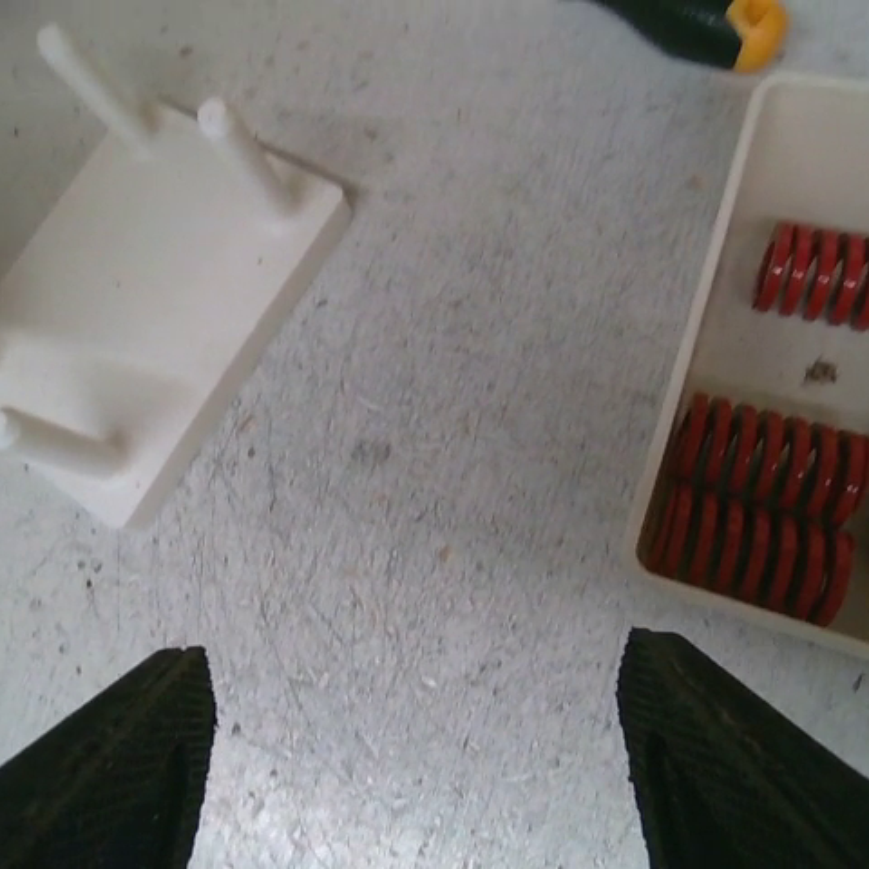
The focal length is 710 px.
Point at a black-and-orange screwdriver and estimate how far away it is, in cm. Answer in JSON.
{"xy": [730, 35], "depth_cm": 24.6}
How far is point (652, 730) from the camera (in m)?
0.08
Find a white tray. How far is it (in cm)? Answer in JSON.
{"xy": [842, 154], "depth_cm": 20.3}
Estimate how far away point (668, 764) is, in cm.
7.9
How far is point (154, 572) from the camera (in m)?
0.26
